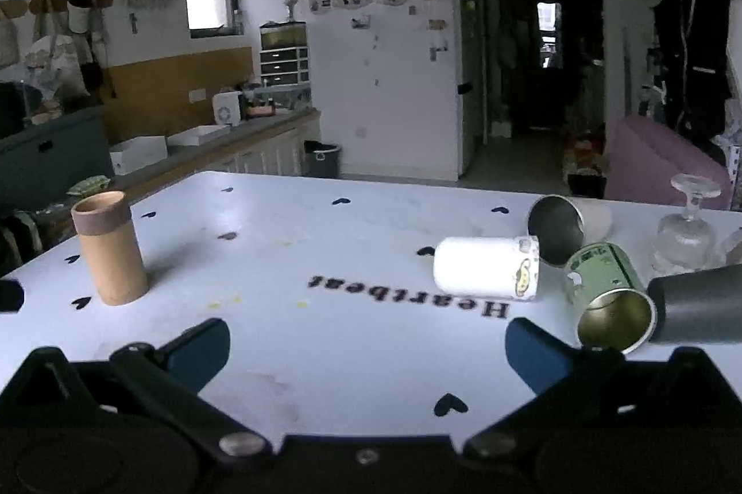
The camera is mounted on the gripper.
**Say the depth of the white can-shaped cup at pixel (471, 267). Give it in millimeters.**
389 mm

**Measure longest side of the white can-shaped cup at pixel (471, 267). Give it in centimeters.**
10.0 cm

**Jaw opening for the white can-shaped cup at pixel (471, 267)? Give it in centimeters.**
5.7 cm

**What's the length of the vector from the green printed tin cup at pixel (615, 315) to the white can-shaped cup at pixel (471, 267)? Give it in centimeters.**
14.1 cm

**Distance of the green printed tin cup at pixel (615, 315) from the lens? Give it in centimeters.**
30.2 cm

